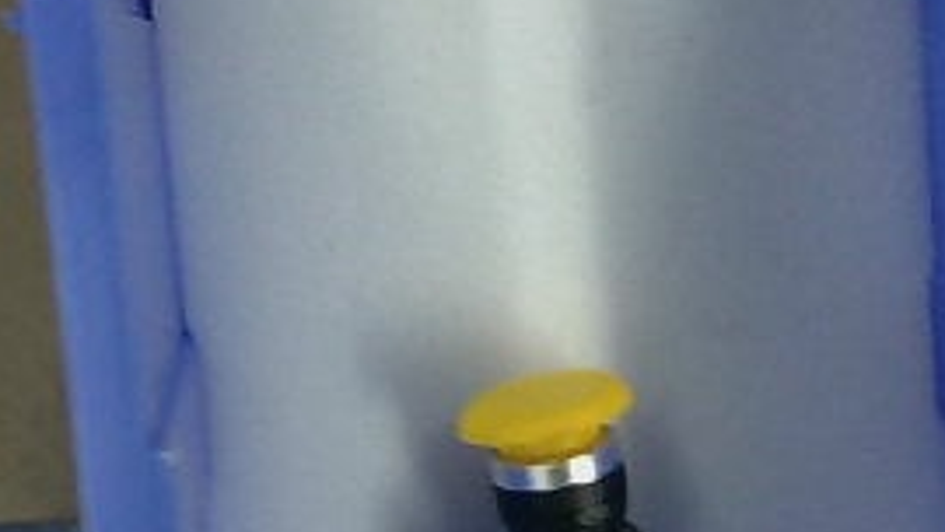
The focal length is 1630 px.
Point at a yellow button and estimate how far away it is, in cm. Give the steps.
Position in the image: (533, 418)
Endpoints: (456, 430), (630, 405)
Apparent size = sqrt((630 - 456)**2 + (430 - 405)**2) = 176 px
Actual size ~ 3.8 cm
Distance from the camera = focal length * actual size / apparent size = 1630 * 3.8 / 176 = 35.2 cm
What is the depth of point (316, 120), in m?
0.369
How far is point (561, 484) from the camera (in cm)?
34.7
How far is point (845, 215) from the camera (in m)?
0.377
